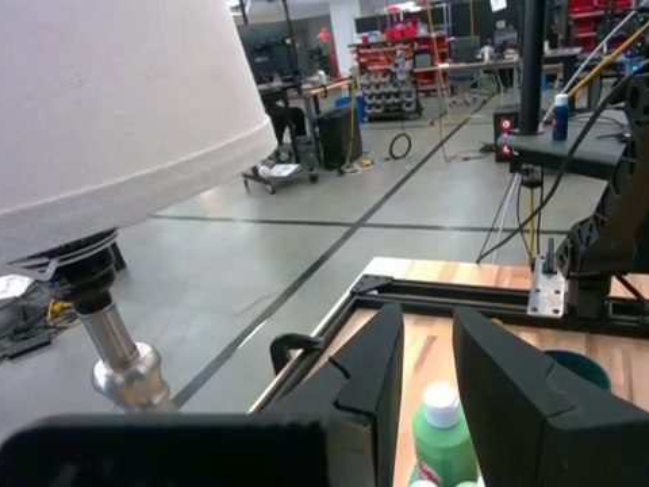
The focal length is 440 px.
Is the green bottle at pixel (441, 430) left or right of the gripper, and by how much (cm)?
right 2.9 centimeters

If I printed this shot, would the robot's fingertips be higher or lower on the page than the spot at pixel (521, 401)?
higher

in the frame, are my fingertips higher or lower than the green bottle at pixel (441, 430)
higher

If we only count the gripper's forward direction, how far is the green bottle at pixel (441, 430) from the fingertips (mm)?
approx. 165 millimeters

